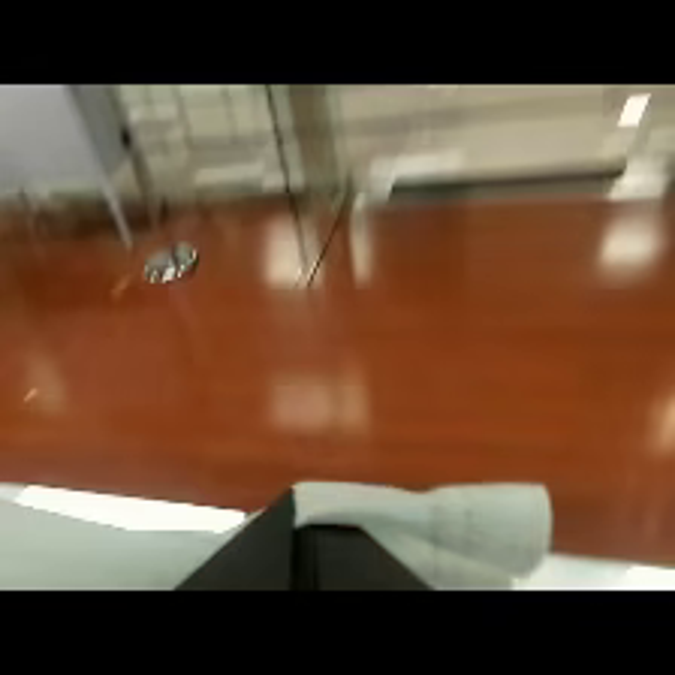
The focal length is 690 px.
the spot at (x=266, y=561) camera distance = 6 inches.
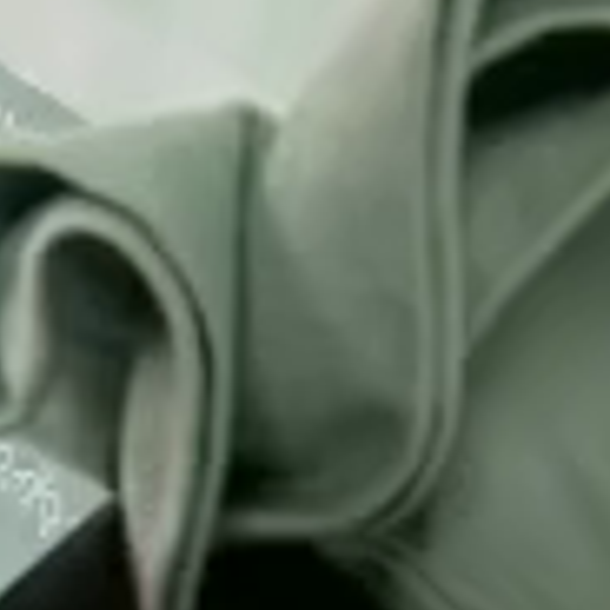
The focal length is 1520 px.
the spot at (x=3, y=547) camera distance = 23 inches.
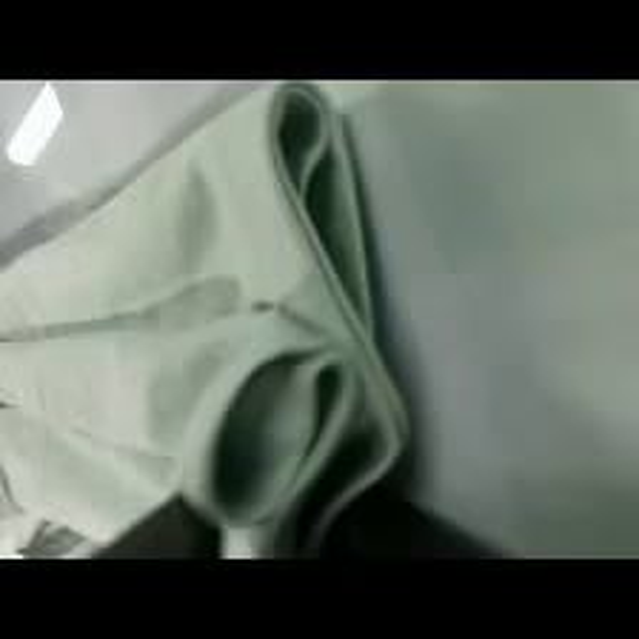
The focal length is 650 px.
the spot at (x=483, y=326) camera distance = 5 inches.
